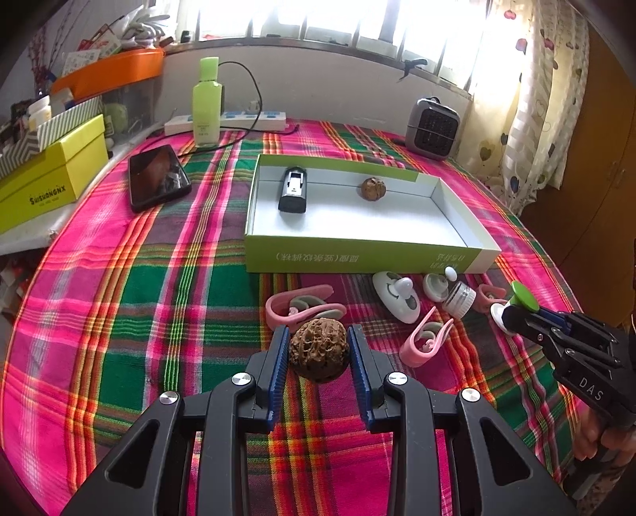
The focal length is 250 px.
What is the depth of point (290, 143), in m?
0.367
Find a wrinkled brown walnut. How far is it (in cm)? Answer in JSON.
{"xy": [319, 349], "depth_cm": 10.2}
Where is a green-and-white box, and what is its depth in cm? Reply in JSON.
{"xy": [358, 254], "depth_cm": 17.8}
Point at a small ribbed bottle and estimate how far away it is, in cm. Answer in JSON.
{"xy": [459, 298], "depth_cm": 16.7}
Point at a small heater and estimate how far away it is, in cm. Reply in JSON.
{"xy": [432, 129], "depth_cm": 42.5}
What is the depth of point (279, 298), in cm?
14.9
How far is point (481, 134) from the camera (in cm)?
57.9
